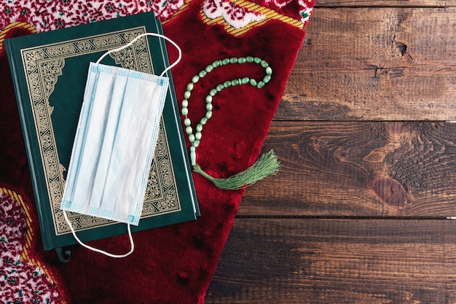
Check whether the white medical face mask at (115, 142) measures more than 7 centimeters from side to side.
yes

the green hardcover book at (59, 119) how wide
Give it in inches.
7 inches

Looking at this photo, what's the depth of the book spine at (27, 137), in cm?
71 centimeters

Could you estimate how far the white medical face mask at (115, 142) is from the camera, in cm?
70 centimeters

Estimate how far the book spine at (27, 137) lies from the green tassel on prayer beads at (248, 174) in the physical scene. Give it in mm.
265 millimeters

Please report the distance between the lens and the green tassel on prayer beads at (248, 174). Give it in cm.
75 centimeters

